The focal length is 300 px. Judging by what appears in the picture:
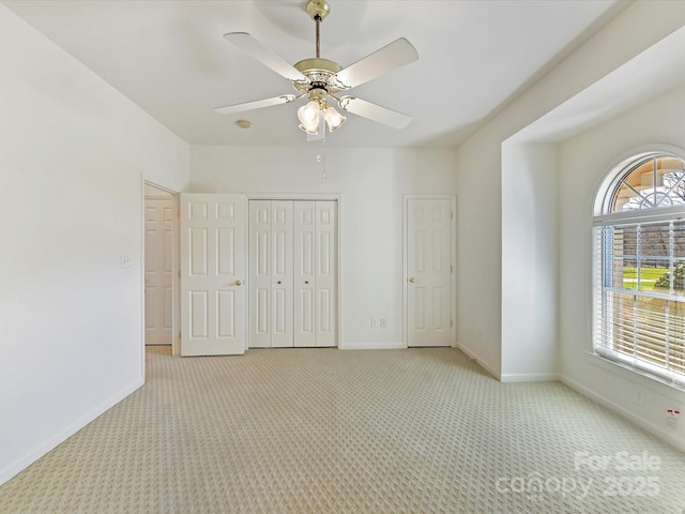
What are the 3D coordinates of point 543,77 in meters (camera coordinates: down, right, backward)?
(-1.37, 1.53, -2.26)

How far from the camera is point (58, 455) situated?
188 cm

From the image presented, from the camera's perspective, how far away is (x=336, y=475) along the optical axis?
1.70 meters

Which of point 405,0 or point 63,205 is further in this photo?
point 63,205

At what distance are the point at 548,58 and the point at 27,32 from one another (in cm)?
332

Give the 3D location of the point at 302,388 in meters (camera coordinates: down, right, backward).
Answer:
(1.24, -0.38, -2.79)

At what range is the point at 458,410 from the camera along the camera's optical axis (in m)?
2.38

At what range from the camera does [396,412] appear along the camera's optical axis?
7.70 ft

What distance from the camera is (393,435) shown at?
2.06m

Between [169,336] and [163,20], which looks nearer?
[163,20]

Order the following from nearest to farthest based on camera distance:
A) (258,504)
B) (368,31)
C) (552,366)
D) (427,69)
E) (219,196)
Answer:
(258,504) < (368,31) < (427,69) < (552,366) < (219,196)

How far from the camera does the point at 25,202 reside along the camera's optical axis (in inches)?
70.6

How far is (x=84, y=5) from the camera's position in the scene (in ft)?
5.31

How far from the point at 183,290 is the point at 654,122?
457 cm

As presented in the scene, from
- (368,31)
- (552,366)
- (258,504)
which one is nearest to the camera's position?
(258,504)

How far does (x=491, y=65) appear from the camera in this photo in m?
2.12

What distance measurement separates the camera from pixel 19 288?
1763 mm

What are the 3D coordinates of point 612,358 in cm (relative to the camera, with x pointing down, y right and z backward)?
(83, 221, -241)

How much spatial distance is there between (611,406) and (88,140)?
4561 mm

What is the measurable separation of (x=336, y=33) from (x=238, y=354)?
11.2 feet

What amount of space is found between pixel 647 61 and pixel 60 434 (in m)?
4.28

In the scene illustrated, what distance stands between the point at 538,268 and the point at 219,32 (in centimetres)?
326

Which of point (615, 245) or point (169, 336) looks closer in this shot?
point (615, 245)
